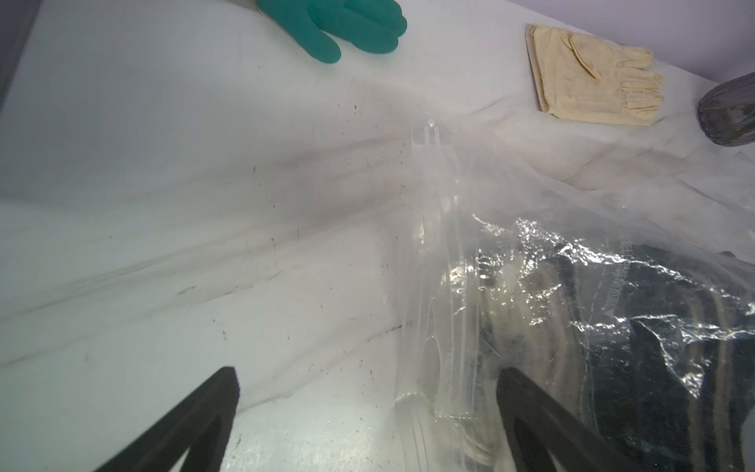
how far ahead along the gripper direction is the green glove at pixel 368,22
roughly 31.2 centimeters
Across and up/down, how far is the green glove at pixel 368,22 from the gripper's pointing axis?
left by 0.6 centimeters / up by 15.3 centimeters
